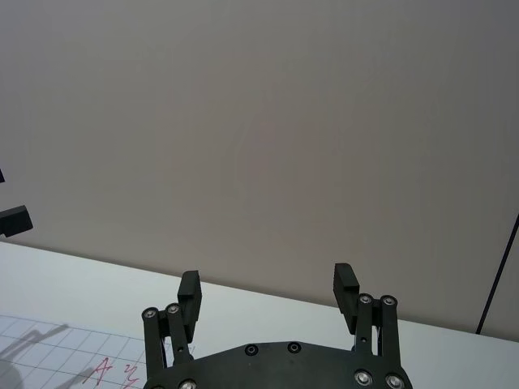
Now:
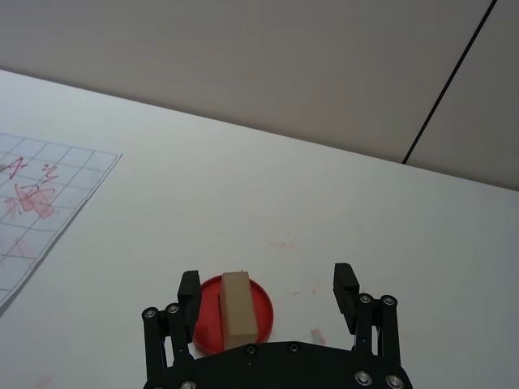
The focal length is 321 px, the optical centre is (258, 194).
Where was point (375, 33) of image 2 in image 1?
[420, 223]
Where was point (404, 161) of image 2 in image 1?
[477, 331]
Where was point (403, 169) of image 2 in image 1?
[481, 343]
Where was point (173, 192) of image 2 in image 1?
out of view
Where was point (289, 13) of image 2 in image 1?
[339, 211]
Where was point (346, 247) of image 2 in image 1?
out of view
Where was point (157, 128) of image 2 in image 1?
[225, 312]
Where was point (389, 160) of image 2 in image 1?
[462, 331]
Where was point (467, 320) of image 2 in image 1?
out of view
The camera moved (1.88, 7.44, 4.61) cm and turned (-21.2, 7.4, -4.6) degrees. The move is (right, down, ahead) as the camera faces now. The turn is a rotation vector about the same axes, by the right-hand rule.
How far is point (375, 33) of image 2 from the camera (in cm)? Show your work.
In image 1: (420, 223)
Lens distortion: small
With the camera's turn undone = (420, 223) rotated by (21.2, -7.4, 4.6) degrees = (376, 115)
Disparity in y = 115 - 33 = 82 px
Pixels from centre = 115 - 194 = -79 px
Depth = (focal length * move down - pixels from centre * move ahead) / disparity = (321 * 7.44 - (-79) * 4.61) / 82 = (2388.24 - (-364.19)) / 82 = 2752.43 / 82 = 33.6 cm
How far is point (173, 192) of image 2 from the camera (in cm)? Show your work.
In image 1: out of view, so can't triangulate
Depth ≈ 34.6 cm
